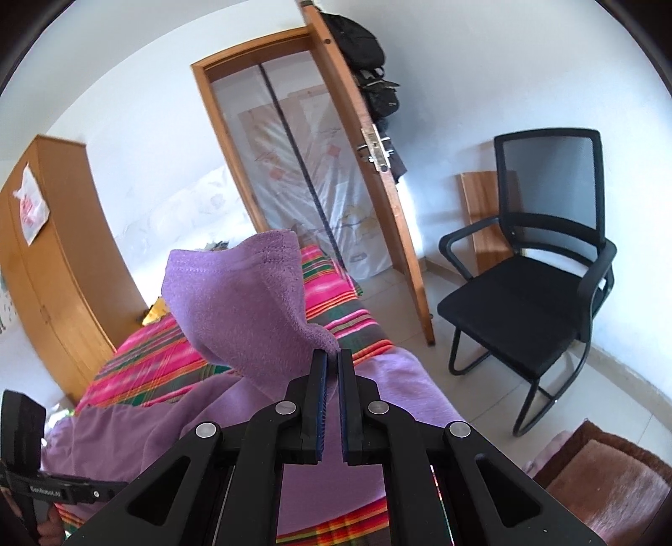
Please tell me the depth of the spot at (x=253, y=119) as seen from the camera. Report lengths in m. 1.50 metres.
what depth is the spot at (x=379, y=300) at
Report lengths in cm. 174 centimetres.
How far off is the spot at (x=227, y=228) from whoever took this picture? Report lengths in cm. 147 centimetres.
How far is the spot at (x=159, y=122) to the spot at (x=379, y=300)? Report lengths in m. 1.92 metres.
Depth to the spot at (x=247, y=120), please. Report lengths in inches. 58 inches.
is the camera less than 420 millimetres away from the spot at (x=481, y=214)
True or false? False.
